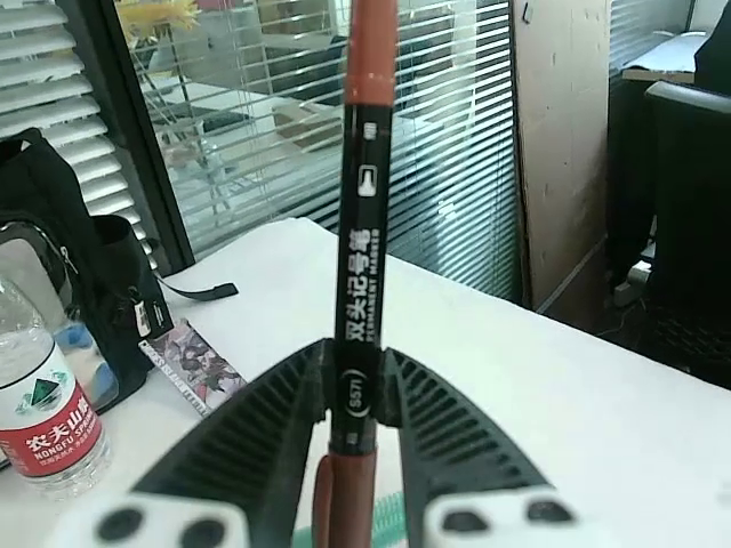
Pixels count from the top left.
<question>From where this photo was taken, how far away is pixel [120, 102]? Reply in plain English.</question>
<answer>Somewhere near 604 mm.</answer>
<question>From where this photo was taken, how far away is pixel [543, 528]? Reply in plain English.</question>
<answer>Somewhere near 72 mm.</answer>
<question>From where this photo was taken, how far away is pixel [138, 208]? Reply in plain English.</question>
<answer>Somewhere near 671 mm.</answer>
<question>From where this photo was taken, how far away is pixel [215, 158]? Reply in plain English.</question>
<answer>Somewhere near 760 mm.</answer>
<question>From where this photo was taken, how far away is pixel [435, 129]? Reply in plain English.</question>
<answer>Somewhere near 1067 mm.</answer>
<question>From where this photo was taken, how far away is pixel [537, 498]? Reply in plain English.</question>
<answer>Somewhere near 78 mm.</answer>
